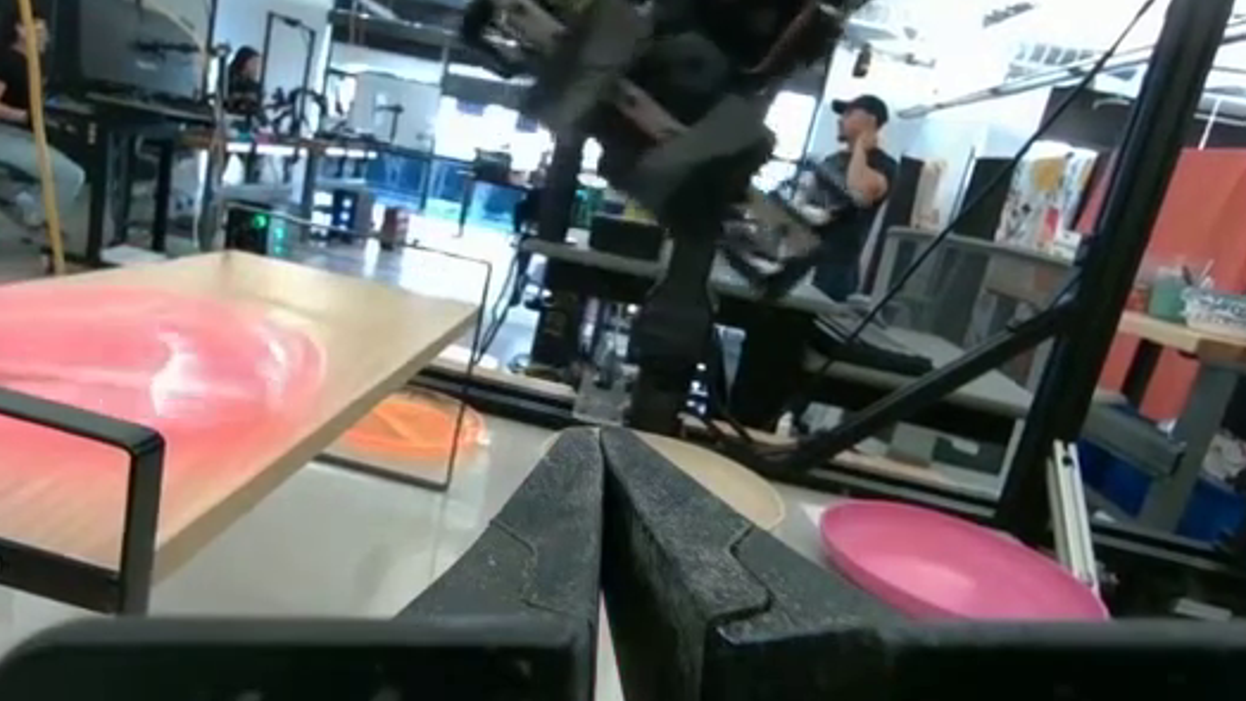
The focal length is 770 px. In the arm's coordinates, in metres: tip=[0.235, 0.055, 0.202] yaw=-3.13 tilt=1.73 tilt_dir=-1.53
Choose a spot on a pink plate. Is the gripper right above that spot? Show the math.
Pink plate: pixel (72, 357)
Spot straight below the gripper: below the image
Offset right in the image ≈ -0.180 m
Offset up in the image ≈ 0.185 m
Image right, in the arm's axes = (cos(yaw), sin(yaw)) = (cos(-3.13), sin(-3.13)) = (-1.000, -0.012)
Image up, in the arm's axes = (-sin(yaw), cos(yaw)) = (0.012, -1.000)
Move = offset right · image right + offset up · image up = -0.180 · (-1.000, -0.012) + 0.185 · (0.012, -1.000) = (0.182, -0.183) m
New position = tip + move = (0.235, 0.055) + (0.182, -0.183) = (0.417, -0.128) m
Length of the move = √(0.182² + (-0.183)²) = 0.258 m
Lined up (within 0.02 m)? 0.258 ≥ 0.02, so no
